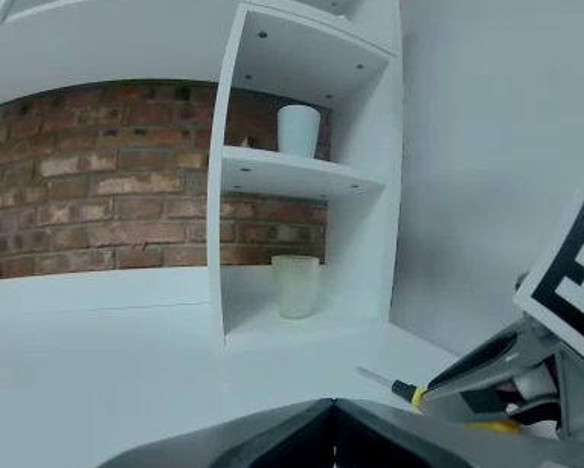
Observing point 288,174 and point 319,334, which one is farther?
point 288,174

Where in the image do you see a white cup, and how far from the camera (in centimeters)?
(298, 130), 41.5 centimeters

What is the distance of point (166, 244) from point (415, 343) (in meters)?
0.584

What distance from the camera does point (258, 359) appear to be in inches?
9.65

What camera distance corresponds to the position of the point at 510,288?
1.283ft

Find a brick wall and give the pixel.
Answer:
(83, 203)

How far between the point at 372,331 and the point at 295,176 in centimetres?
28.0

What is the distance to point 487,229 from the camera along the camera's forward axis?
473mm

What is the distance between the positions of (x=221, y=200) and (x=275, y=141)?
8.46 inches

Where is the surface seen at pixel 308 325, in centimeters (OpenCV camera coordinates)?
(2.3, 14.1, 33.8)

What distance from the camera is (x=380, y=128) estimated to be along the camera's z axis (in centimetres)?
40.6

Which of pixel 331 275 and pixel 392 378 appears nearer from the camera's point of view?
pixel 392 378

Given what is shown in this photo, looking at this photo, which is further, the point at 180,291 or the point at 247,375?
the point at 180,291

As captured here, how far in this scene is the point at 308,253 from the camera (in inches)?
26.64

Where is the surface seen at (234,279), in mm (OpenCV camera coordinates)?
(-132, 99, 515)

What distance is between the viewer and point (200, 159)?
0.588 metres

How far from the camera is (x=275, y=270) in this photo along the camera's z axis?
1.204 feet

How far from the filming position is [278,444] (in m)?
0.055

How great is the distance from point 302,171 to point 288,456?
0.339 meters
